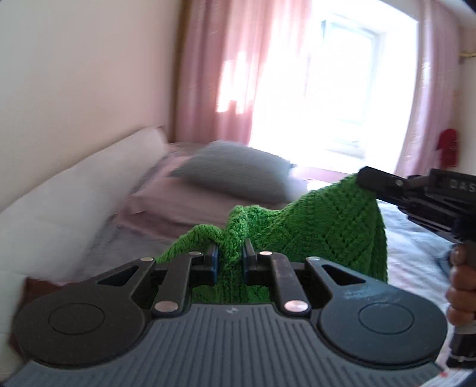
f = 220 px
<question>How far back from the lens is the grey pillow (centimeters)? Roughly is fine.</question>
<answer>70</answer>
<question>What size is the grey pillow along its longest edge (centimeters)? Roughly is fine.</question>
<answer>33</answer>
